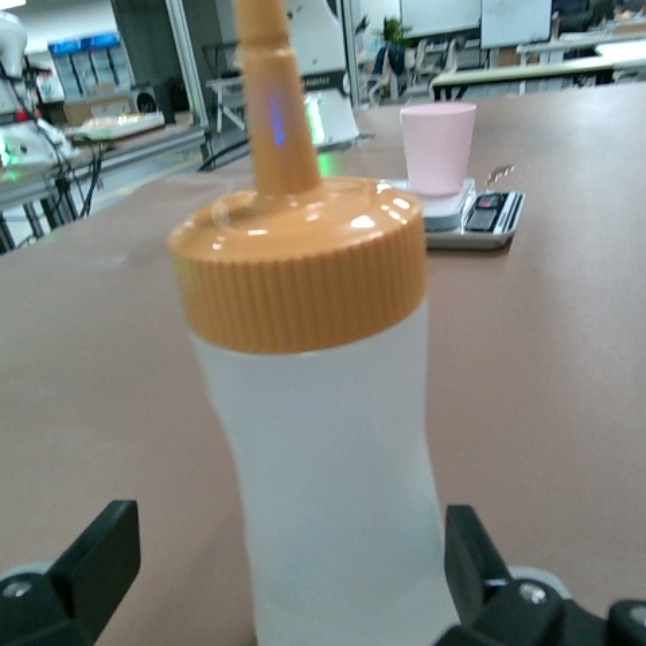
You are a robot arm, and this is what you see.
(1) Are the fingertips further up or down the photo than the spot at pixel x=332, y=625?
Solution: up
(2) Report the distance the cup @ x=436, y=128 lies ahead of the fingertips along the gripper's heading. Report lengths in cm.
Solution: ~36.2 centimeters
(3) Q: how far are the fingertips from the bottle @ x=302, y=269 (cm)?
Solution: ~10.5 centimeters
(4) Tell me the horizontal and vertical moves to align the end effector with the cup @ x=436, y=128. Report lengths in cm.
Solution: 11.7 centimeters to the right, then 20.9 centimeters up
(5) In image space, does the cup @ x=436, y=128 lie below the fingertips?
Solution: no
